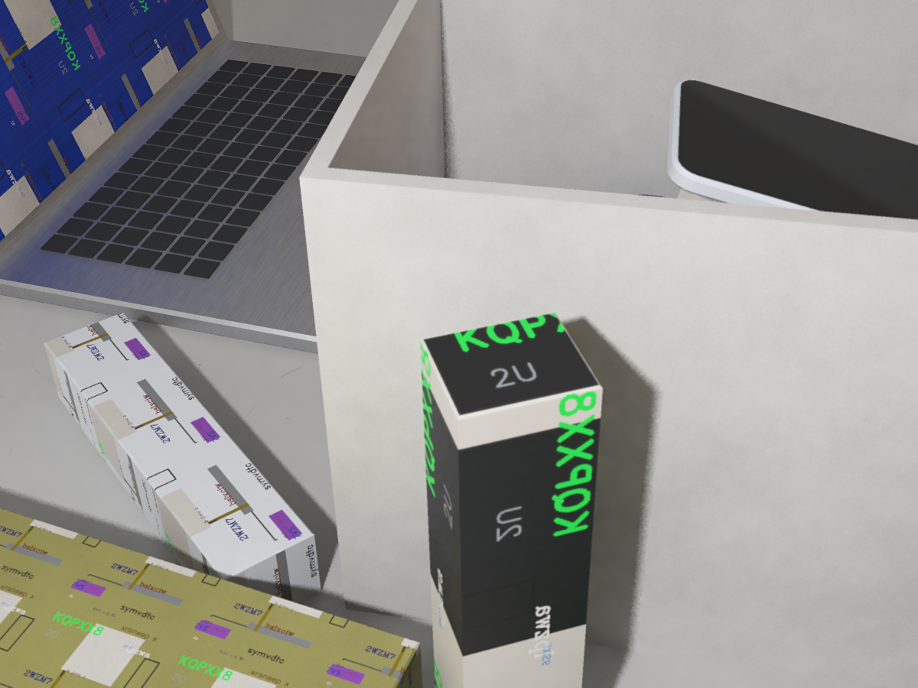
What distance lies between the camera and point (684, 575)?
513 mm

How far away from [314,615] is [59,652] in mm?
96

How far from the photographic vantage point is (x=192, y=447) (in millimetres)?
595

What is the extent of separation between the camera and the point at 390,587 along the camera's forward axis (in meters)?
0.553

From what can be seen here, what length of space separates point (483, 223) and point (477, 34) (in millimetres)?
197

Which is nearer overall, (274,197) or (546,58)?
(546,58)

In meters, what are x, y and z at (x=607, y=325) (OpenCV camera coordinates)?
(0.051, -0.006, 0.444)

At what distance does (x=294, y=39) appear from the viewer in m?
1.025

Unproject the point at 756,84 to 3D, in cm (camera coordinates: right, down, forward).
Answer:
(13.5, -11.8, 58.5)

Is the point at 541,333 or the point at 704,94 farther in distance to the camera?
the point at 704,94

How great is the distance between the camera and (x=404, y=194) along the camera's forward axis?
0.427 meters

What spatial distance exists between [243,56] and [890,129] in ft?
1.778

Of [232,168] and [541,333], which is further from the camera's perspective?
[232,168]

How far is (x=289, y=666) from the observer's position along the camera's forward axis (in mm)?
477

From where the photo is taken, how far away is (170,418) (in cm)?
61.1

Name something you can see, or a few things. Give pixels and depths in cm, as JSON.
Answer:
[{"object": "laptop", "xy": [160, 165], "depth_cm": 84.7}]

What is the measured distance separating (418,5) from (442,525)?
24.1 cm

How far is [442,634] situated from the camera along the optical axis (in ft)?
1.506
